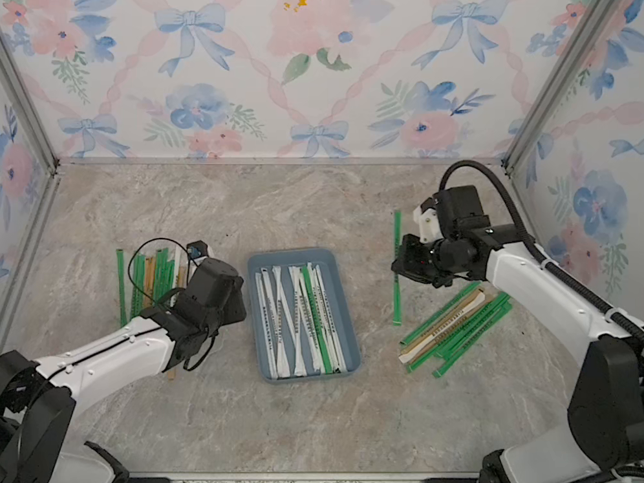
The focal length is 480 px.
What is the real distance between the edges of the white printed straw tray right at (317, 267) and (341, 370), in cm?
21.7
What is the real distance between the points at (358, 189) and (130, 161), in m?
0.59
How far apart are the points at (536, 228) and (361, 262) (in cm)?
47.4
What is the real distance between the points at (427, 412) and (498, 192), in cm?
43.1
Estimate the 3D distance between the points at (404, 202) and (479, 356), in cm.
39.0
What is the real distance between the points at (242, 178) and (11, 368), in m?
0.81
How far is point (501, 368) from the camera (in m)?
0.90
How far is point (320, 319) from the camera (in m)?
0.95
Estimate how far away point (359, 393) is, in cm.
87.5
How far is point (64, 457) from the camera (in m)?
0.54
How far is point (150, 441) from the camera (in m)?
0.82
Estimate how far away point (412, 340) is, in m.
0.94
